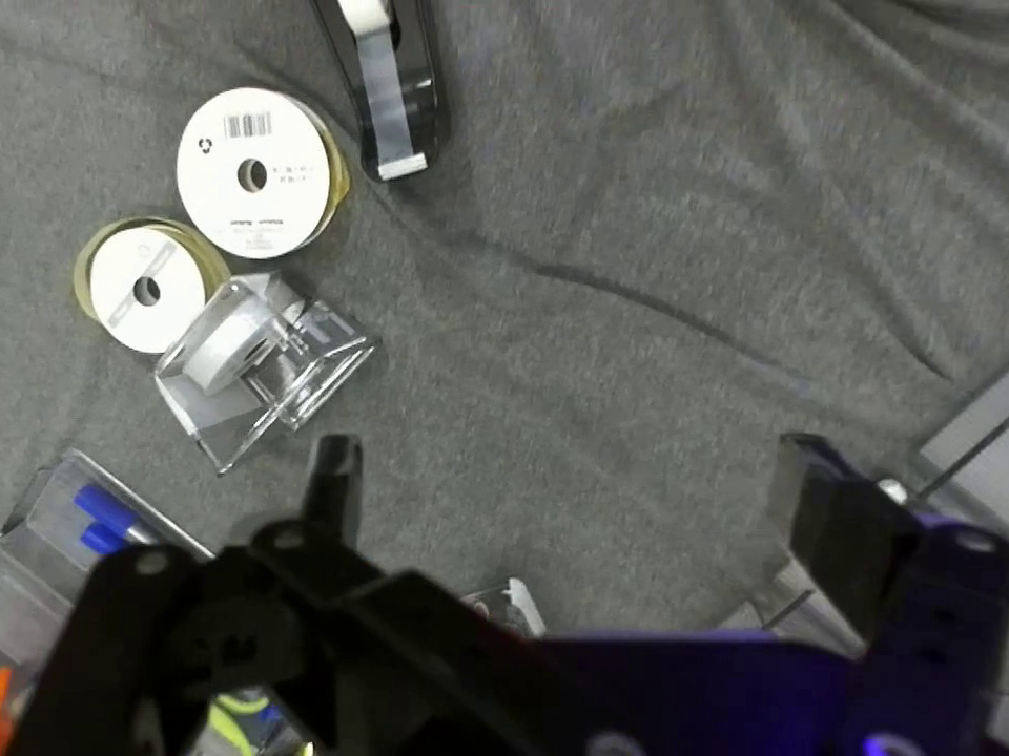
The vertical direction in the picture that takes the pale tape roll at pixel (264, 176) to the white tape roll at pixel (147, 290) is down.
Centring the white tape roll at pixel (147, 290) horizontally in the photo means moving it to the right.
